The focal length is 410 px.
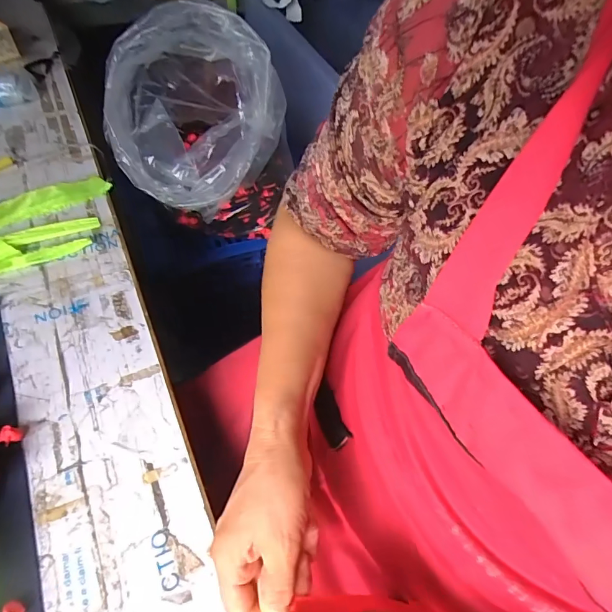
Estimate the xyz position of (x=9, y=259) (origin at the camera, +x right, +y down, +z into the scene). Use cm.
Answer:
(-31.7, -5.0, 42.3)

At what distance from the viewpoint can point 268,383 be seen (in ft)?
0.998

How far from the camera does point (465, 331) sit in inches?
7.96

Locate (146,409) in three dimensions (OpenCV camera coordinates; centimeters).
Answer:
(-14.6, 9.5, 36.7)

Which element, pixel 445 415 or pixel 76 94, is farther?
pixel 76 94

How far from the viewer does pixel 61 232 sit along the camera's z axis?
45.8 cm

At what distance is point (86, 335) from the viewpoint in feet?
1.308

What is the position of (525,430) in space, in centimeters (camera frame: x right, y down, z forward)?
(9.7, 5.6, 18.6)

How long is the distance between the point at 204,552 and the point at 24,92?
646mm

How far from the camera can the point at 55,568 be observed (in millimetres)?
292

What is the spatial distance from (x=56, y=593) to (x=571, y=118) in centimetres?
41.3

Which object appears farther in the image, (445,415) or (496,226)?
(445,415)

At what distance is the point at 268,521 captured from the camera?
0.254 meters

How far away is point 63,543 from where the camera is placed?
0.988 ft

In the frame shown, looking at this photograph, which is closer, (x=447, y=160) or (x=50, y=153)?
(x=447, y=160)

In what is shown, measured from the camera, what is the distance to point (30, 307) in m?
0.408

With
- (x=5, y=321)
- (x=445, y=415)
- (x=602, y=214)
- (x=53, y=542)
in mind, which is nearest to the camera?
(x=602, y=214)

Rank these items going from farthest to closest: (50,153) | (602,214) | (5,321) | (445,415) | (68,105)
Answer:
(68,105) > (50,153) > (5,321) > (445,415) > (602,214)

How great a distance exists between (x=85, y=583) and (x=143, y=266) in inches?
18.97

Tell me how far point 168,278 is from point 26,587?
50.0 cm

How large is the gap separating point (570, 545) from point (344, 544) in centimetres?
23.7

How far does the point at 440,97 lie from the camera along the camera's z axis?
0.190m

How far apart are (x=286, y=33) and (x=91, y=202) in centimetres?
63.6
